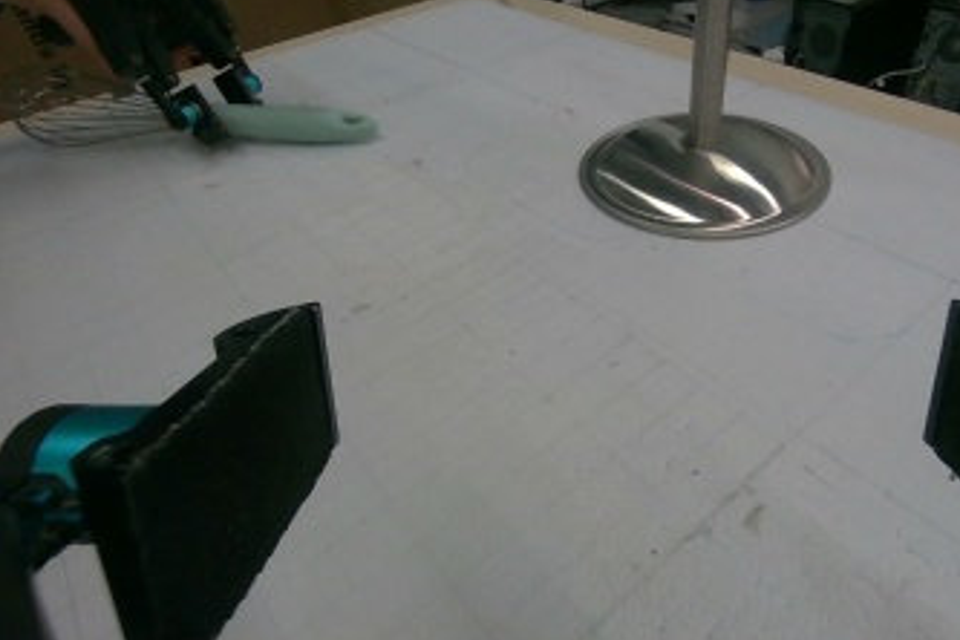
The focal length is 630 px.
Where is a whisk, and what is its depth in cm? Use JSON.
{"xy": [70, 108], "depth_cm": 53.5}
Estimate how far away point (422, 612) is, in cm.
19.1
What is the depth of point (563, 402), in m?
0.250
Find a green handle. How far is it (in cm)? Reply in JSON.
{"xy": [263, 122], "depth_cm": 44.2}
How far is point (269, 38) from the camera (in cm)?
177.9
